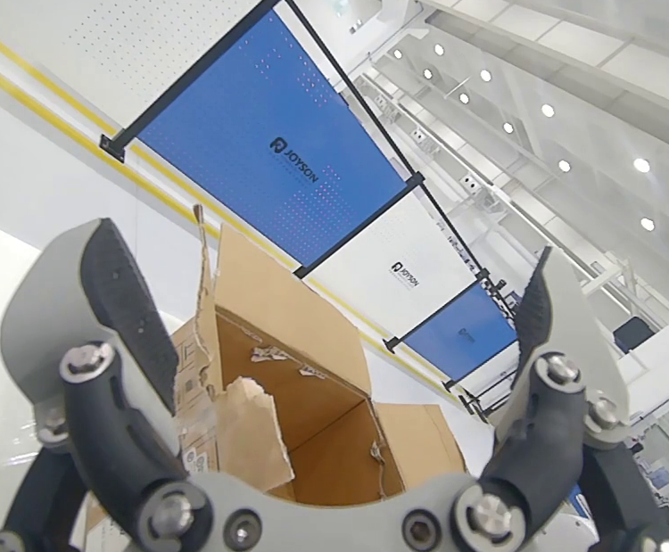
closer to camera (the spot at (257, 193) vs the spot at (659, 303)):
the spot at (257, 193)
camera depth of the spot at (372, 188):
272 centimeters
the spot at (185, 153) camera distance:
220 centimeters
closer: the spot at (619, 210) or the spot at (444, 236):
the spot at (444, 236)
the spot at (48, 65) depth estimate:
177 centimeters
